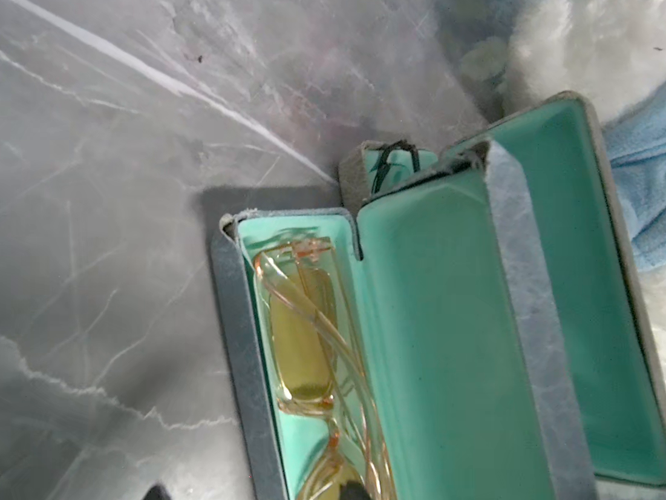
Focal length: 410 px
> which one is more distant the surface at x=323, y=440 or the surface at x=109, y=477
the surface at x=323, y=440
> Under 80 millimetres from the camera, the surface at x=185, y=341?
nope
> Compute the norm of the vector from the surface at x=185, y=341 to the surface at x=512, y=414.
roughly 103 millimetres
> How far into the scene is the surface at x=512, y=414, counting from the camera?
roughly 125 millimetres
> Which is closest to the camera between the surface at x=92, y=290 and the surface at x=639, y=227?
the surface at x=92, y=290
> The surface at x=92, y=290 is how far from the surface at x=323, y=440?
roughly 95 millimetres
